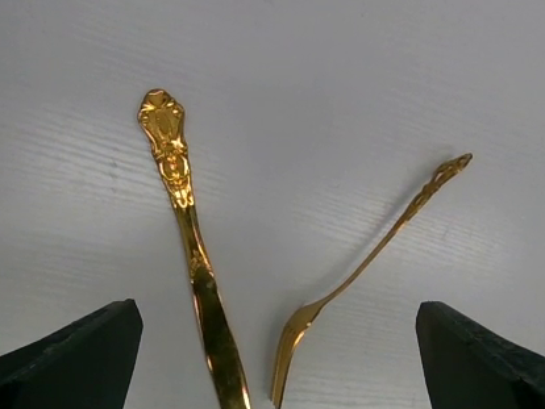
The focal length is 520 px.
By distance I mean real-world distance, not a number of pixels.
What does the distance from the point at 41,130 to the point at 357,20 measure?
0.648ft

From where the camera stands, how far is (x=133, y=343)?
147 millimetres

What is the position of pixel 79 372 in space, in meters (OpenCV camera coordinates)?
(-0.041, 0.036, 0.109)

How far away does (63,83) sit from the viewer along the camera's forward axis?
0.974 feet

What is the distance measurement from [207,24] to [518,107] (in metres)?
0.211

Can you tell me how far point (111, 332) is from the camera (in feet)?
0.421

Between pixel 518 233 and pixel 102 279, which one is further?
pixel 518 233

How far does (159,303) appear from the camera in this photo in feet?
0.995

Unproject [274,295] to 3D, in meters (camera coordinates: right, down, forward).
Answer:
(0.001, 0.056, 0.315)

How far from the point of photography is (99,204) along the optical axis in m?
0.299

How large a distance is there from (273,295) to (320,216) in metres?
0.057

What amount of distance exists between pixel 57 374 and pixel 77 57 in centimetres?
23.9

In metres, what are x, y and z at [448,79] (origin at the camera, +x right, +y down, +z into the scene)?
(0.115, -0.081, 0.339)

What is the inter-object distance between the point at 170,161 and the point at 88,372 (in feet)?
0.665

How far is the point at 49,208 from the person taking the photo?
29.4 centimetres

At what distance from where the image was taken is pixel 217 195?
0.311m

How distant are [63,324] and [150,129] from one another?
4.80 inches

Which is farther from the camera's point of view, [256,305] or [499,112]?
[499,112]

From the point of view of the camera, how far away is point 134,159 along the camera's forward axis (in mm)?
303

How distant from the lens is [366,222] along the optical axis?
1.073 feet

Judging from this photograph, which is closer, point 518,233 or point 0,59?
point 0,59
